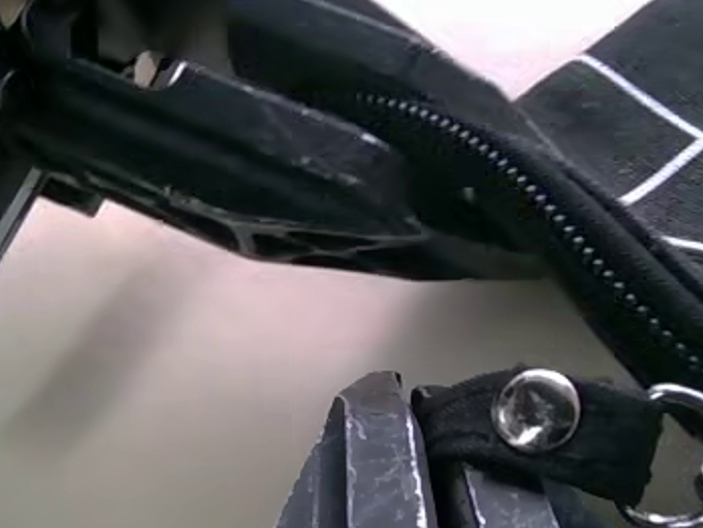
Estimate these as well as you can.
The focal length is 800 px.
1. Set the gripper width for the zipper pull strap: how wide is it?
I'd say 11 mm.
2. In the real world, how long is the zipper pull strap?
Somewhere around 24 mm.
